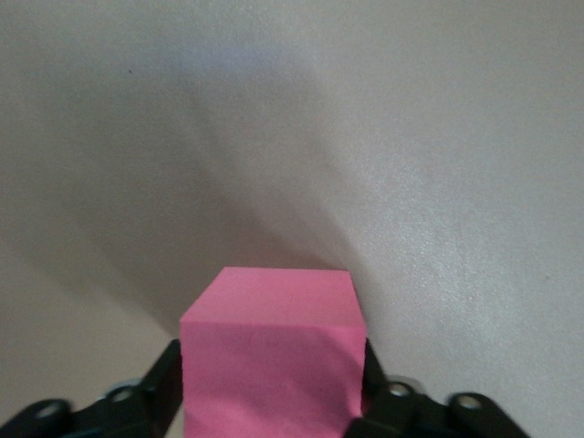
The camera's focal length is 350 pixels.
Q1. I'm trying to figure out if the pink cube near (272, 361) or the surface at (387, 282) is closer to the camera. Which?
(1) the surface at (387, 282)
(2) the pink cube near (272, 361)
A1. (2) the pink cube near (272, 361)

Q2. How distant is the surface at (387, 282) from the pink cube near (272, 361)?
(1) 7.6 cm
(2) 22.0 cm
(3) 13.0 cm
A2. (1) 7.6 cm

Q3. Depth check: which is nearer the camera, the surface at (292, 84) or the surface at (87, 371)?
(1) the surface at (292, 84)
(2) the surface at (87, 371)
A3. (1) the surface at (292, 84)

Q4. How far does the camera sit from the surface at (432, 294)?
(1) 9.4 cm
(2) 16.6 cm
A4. (2) 16.6 cm

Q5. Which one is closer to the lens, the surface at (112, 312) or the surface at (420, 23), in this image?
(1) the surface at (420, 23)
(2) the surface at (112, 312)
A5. (1) the surface at (420, 23)

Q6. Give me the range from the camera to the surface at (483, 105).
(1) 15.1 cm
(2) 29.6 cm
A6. (1) 15.1 cm

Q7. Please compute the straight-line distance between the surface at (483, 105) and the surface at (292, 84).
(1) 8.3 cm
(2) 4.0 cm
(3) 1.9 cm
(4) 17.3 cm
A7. (1) 8.3 cm

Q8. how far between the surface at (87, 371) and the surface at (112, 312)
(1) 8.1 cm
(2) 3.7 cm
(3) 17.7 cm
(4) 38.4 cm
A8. (2) 3.7 cm

